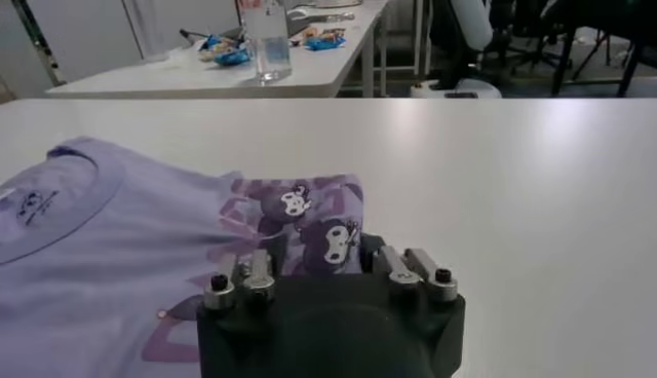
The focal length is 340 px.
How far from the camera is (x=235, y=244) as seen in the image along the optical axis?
254 millimetres

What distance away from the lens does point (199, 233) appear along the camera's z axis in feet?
0.854

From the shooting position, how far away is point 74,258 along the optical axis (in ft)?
0.804

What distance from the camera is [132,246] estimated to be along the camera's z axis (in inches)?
9.94

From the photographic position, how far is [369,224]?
0.776 feet

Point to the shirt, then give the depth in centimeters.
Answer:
[123, 236], 25.2 centimeters
